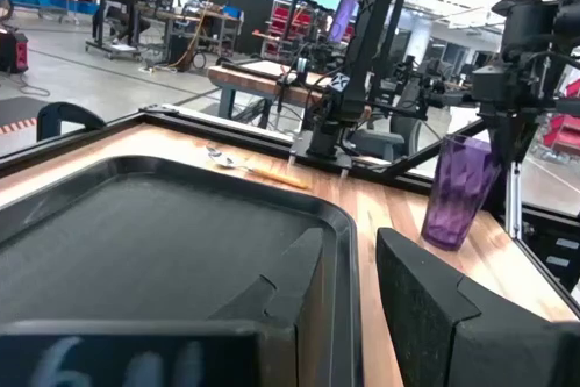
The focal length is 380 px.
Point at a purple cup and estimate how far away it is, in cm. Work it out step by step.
Location: (459, 190)
Opposite edges: (436, 247), (479, 139)
Size in the image = √((479 - 436)² + (247 - 139)²) = 116 px
True size ≈ 16.9 cm
Distance = focal length · true size / size in the image = 380 · 16.9 / 116 = 55.4 cm
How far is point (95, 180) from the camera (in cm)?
48.1
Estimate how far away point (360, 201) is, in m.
0.649
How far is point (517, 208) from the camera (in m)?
0.687
